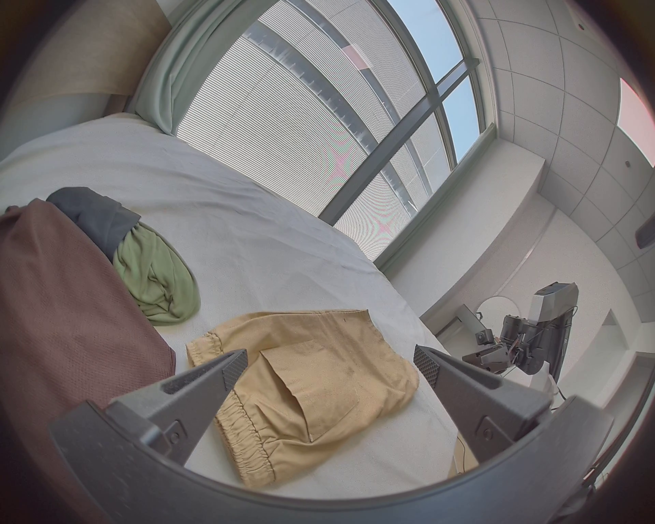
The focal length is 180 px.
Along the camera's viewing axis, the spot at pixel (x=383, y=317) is 64.9 centimetres out.
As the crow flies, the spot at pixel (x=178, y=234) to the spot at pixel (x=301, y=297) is 28.1 centimetres.
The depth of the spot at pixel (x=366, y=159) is 141.8 centimetres.
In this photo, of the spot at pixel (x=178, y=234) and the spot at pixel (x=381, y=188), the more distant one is the spot at pixel (x=381, y=188).
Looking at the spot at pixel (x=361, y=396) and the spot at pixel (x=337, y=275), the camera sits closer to the spot at pixel (x=361, y=396).
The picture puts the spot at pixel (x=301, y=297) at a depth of 39.1 centimetres.
